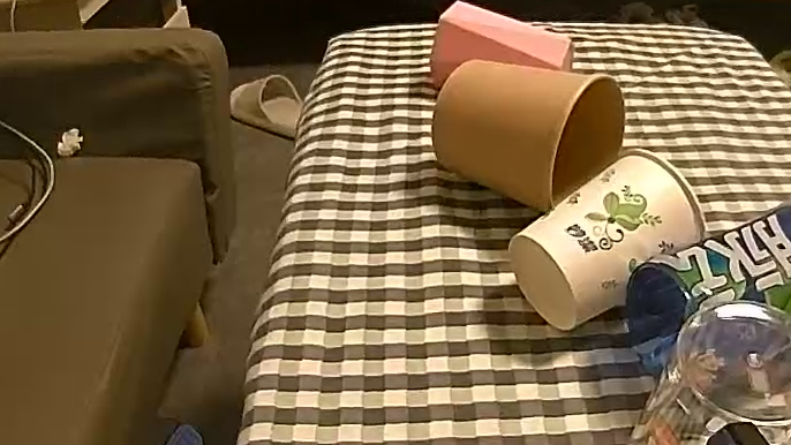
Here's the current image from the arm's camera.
Query: If pixel rows were numbered from the bottom of the photo upward, which of the white paper cup at 571,262 or the brown paper cup at 526,132 would sit on a higher-numbered row?
Result: The brown paper cup
Query: Which way should the camera turn, left or right, for the brown paper cup at 526,132 to leave the frame before whatever is at the centre of the current view does?
Result: Left
Query: Would taping a card over the right half of the image leave the white paper cup at 571,262 mostly uncovered?
Result: No
